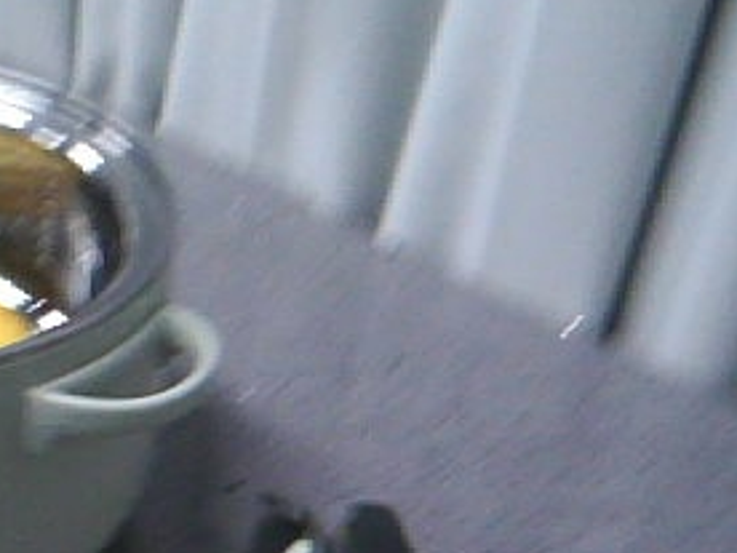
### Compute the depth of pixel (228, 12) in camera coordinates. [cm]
80.1 centimeters

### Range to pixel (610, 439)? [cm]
66.2 centimeters

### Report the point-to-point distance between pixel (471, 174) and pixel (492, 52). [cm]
7.5 centimeters

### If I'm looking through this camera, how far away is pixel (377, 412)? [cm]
64.2 centimeters

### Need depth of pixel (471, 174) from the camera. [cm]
75.8 centimeters

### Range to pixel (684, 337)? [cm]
73.0 centimeters

